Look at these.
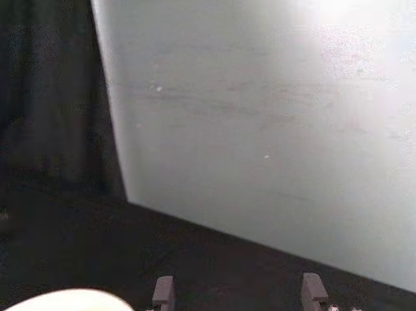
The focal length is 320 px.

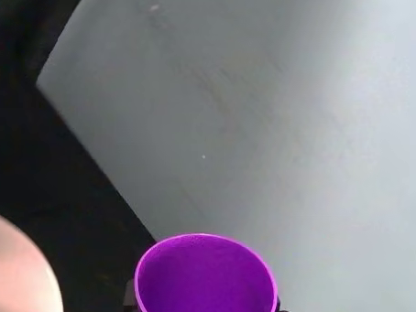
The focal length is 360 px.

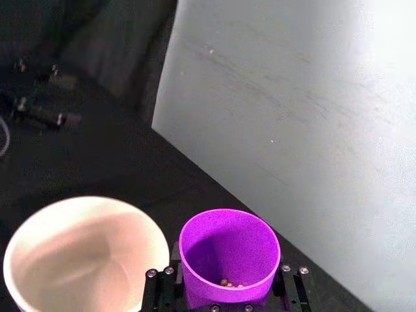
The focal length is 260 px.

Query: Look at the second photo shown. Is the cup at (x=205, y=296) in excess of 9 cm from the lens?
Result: yes
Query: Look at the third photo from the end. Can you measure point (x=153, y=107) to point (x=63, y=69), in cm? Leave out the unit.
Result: 25.0
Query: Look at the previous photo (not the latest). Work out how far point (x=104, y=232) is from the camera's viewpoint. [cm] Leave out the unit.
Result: 42.5
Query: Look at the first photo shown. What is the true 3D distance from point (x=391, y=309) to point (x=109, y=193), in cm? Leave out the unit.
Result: 75.2
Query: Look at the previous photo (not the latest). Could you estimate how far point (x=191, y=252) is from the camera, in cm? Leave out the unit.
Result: 16.0
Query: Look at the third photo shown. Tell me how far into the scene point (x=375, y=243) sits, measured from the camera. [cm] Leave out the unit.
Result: 64.5
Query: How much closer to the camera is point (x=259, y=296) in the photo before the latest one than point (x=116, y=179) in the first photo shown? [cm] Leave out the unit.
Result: 75.7
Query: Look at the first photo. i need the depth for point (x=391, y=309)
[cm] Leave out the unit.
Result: 35.5
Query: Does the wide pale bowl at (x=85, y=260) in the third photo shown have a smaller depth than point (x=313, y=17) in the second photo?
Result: yes
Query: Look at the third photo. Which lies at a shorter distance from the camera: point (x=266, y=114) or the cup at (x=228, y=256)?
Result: cup at (x=228, y=256)
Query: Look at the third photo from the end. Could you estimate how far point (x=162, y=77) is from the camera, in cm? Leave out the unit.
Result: 85.9
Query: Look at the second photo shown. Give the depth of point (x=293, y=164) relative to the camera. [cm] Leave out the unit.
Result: 71.5
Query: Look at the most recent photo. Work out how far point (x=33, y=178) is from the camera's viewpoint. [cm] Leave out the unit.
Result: 37.0
